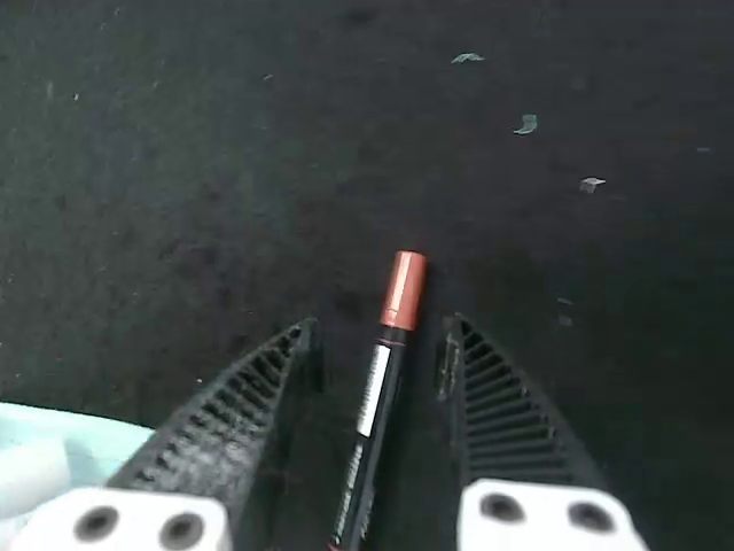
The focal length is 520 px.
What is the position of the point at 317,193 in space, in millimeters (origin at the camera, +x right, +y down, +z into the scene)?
(-17, -29, 199)

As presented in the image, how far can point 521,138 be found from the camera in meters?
0.181

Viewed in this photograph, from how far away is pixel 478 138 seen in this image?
0.185m

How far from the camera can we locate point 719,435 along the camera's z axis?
150 millimetres

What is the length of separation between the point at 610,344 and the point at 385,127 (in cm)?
10.8

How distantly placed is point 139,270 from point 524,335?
154mm

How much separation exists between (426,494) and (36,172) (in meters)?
0.220

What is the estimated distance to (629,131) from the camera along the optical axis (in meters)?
0.171

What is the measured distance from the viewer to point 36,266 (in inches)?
9.12

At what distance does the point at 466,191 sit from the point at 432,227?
0.017 m

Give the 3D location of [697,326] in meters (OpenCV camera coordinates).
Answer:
(0.100, 0.017, 0.156)

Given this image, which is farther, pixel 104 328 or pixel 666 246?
pixel 104 328

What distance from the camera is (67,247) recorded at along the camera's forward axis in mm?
228

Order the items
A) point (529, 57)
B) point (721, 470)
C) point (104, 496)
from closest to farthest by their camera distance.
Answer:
point (104, 496)
point (721, 470)
point (529, 57)

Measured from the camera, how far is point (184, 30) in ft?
0.758

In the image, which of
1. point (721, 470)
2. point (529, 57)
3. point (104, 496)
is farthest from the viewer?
point (529, 57)

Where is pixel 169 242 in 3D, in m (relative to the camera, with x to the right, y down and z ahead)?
(-0.079, -0.011, 0.214)

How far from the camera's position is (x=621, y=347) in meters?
0.161

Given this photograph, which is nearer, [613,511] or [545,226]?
[613,511]

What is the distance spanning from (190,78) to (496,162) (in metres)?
0.136

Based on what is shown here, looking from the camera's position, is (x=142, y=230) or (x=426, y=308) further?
(x=142, y=230)

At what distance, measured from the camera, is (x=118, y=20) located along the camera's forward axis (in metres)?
0.243

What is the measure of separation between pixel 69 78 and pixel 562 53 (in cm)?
21.7
